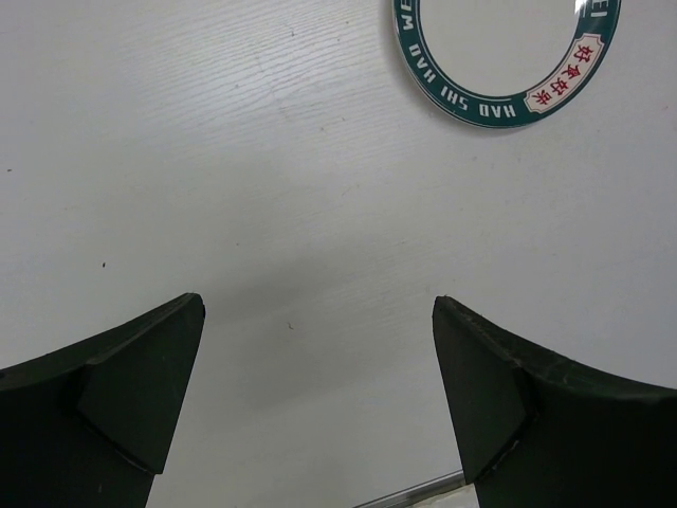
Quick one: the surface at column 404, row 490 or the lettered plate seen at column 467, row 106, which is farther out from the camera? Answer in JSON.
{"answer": "surface at column 404, row 490"}
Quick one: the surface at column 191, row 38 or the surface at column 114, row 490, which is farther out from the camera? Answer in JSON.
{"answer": "surface at column 191, row 38"}
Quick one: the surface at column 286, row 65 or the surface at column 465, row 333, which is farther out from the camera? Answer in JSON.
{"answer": "surface at column 286, row 65"}
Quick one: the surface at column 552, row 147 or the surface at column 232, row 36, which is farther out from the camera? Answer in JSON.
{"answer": "surface at column 552, row 147"}
